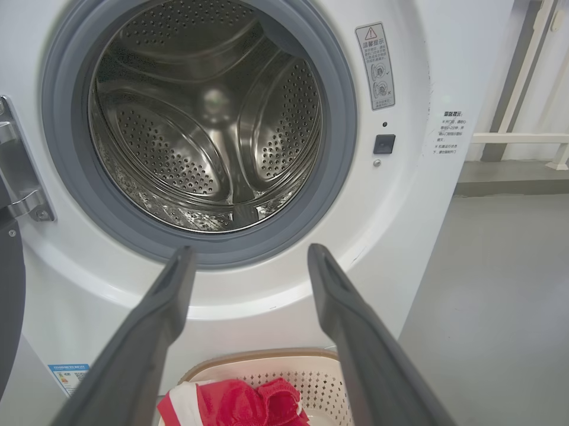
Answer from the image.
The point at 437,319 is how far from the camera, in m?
Around 0.759m.
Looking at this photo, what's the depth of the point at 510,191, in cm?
Around 146.1cm.
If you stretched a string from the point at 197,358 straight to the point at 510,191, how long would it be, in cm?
Around 161.5cm.
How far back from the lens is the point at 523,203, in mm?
Around 1389mm.
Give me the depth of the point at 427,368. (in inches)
Around 23.8in.
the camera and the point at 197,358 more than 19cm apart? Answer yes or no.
Yes.
